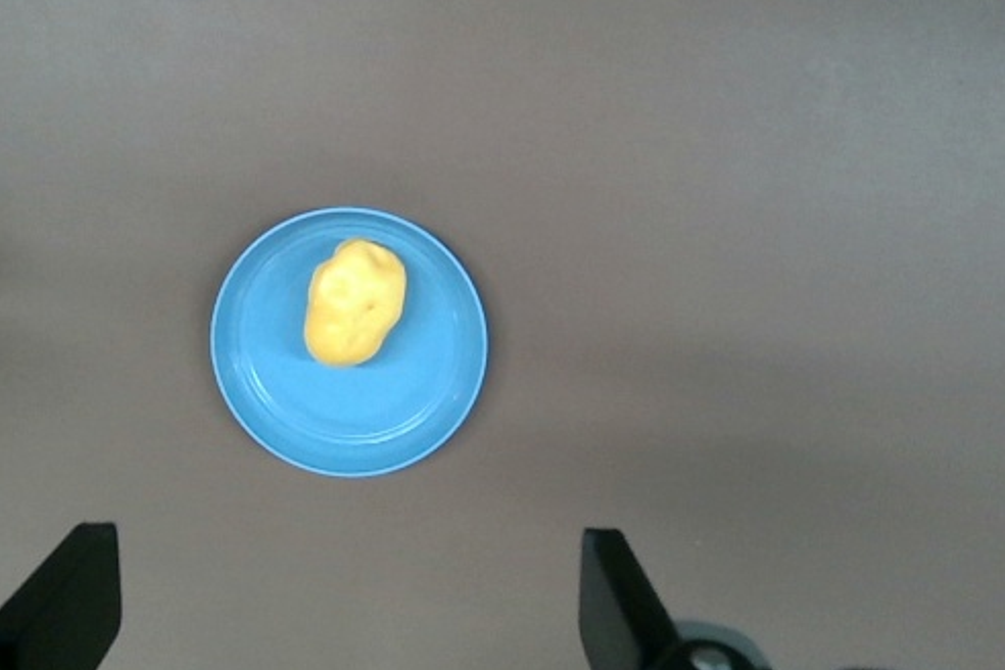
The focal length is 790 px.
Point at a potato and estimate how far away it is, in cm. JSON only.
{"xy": [356, 305], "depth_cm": 53.3}
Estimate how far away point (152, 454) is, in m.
0.613
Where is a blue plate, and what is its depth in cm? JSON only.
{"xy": [427, 397], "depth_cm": 59.4}
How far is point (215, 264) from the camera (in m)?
0.589
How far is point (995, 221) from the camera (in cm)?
56.9
